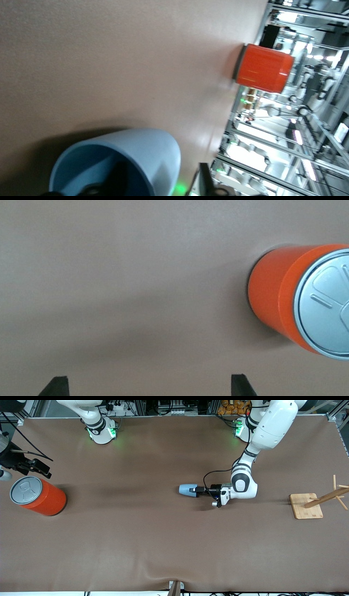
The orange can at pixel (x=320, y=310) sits 39.7 centimetres from the camera.
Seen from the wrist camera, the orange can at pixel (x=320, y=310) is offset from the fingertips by 23.3 centimetres to the right.
